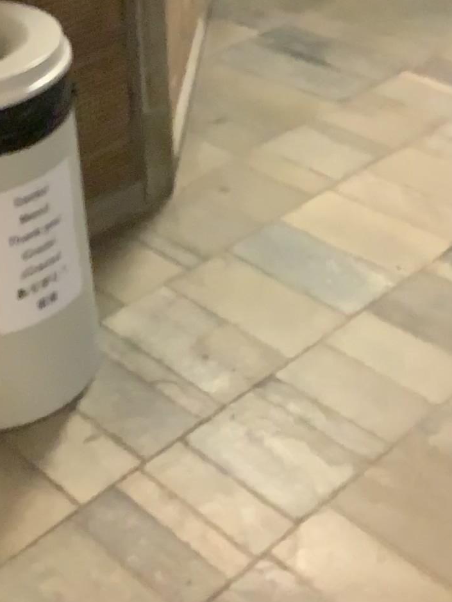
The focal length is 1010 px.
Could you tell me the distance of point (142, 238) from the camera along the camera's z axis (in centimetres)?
256

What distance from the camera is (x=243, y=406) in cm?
204

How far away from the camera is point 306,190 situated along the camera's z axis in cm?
273

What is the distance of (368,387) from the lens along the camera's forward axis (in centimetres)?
209

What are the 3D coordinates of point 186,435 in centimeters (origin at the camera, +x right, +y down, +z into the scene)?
(-8, 26, 198)

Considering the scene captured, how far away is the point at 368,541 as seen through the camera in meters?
1.76

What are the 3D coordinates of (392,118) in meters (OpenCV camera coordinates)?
(0.51, -0.56, 3.08)

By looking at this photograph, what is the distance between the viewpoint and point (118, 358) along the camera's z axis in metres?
2.17

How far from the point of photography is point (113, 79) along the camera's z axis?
2.44m

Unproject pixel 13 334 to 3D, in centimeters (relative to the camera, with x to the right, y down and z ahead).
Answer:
(-40, 6, 186)

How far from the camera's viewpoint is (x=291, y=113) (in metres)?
3.11

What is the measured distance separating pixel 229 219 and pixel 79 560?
1.13 m

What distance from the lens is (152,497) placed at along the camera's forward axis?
185 centimetres
